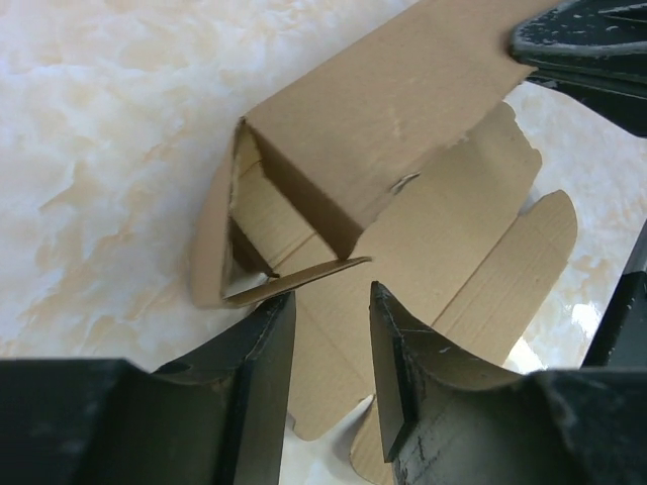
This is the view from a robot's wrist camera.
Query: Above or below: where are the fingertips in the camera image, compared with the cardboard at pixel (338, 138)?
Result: Below
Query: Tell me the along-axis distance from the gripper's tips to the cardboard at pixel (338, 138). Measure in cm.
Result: Approx. 1.7 centimeters
